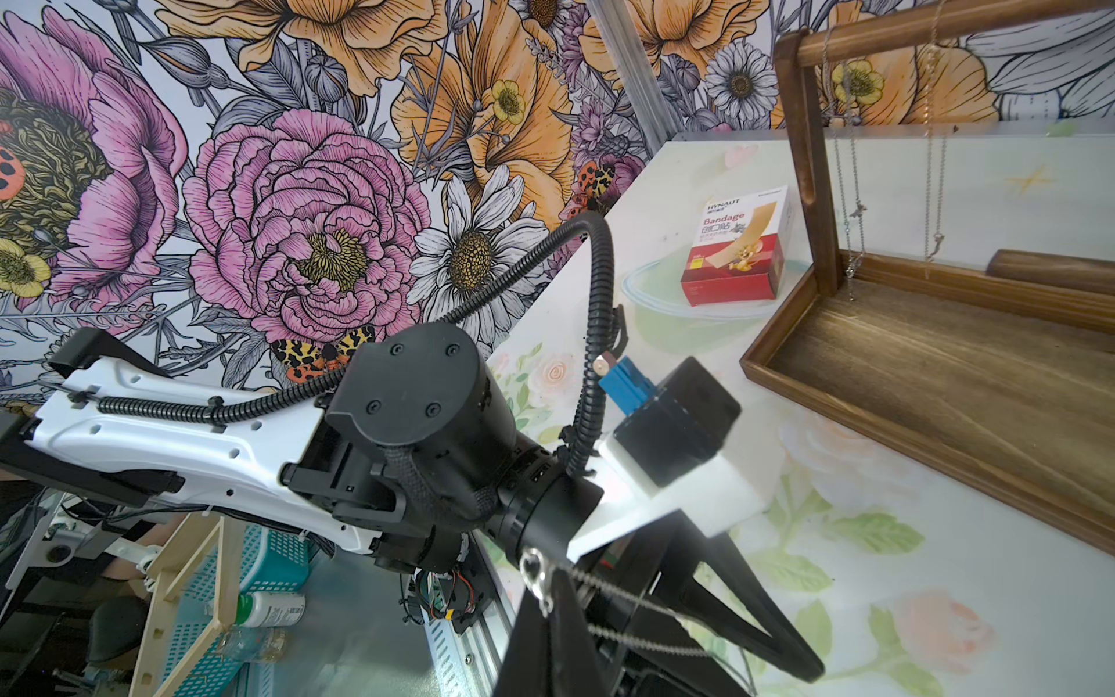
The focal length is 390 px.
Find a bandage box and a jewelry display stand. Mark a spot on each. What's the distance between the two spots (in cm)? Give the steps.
Bandage box: pixel (733, 267), depth ≈ 46.7 cm
Jewelry display stand: pixel (961, 364), depth ≈ 32.8 cm
Offset across the image ≈ 16.5 cm
Depth offset = 46.7 - 32.8 = 13.9 cm
Straight-line distance = √(offset across the image² + depth offset²) = √(16.5² + 13.9²) = 21.6 cm
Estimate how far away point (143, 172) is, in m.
0.488
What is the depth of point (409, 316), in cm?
72.2
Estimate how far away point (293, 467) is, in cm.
23.3
